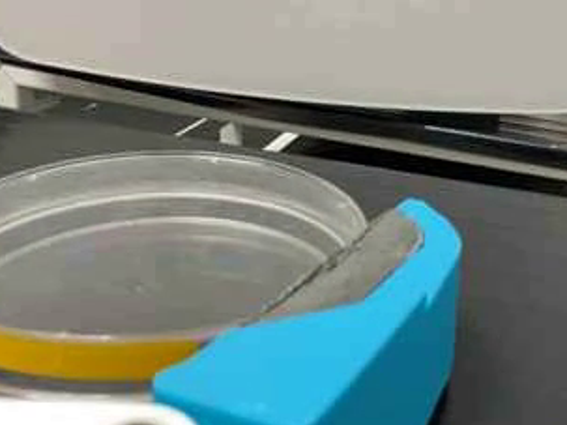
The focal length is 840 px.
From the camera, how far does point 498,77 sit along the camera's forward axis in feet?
1.064

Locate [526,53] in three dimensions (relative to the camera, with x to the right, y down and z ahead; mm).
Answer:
(94, -62, 317)

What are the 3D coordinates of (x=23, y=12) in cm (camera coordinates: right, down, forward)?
(-11.0, -8.6, 37.2)

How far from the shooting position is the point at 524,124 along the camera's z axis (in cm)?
34.7

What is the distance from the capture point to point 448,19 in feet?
1.047

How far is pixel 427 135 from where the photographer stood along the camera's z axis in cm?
34.4

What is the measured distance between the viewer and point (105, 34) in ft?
1.201

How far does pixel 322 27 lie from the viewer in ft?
1.100

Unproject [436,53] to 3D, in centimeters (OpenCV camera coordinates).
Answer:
(6.0, -6.3, 32.6)

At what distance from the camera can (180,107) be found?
379mm

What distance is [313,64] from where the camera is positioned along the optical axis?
343 millimetres

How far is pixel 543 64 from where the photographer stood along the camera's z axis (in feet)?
1.042
